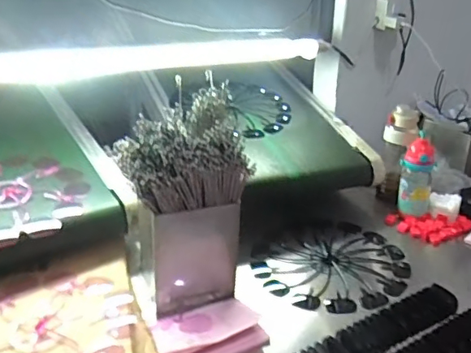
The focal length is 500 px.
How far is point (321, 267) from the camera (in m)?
1.055
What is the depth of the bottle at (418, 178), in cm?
125.0
